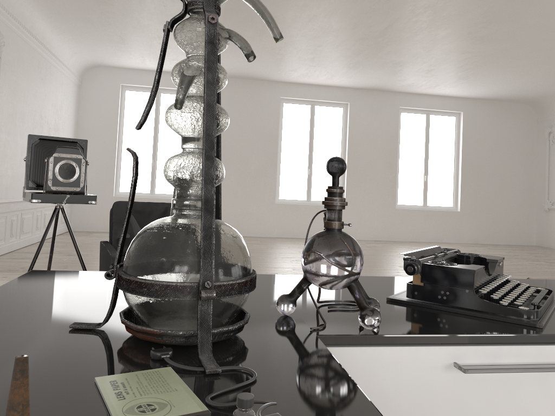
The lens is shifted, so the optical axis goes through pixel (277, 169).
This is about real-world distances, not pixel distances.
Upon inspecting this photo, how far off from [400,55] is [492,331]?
8823mm

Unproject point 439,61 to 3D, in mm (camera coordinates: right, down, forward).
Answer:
(3184, -2124, 9398)

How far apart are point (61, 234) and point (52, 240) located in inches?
247

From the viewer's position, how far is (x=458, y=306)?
3.37 feet

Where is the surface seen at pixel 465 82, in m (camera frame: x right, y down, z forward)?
(4.29, -2.00, 10.94)

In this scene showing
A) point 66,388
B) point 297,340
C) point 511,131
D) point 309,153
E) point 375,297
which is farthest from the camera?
point 511,131

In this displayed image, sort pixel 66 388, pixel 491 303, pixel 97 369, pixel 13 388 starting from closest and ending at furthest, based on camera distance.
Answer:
pixel 13 388, pixel 66 388, pixel 97 369, pixel 491 303

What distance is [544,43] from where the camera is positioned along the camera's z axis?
803 centimetres

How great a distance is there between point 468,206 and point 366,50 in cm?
593

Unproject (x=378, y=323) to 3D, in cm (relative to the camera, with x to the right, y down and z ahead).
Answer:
(18, 27, 84)

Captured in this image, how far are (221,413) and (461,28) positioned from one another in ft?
26.3

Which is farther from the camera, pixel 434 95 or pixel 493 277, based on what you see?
pixel 434 95

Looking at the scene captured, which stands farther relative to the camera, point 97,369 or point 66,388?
point 97,369

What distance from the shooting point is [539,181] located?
12889 millimetres

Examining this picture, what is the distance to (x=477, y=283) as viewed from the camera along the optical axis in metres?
1.03

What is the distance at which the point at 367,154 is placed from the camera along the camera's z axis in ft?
39.9

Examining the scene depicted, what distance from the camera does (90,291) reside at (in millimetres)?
1049

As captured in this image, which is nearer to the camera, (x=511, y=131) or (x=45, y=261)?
(x=45, y=261)

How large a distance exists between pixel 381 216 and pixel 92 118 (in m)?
7.41

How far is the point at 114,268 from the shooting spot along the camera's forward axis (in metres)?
0.78

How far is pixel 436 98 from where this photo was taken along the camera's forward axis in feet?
41.2

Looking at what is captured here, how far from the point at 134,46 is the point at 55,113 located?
200cm

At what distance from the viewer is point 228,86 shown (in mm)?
11619
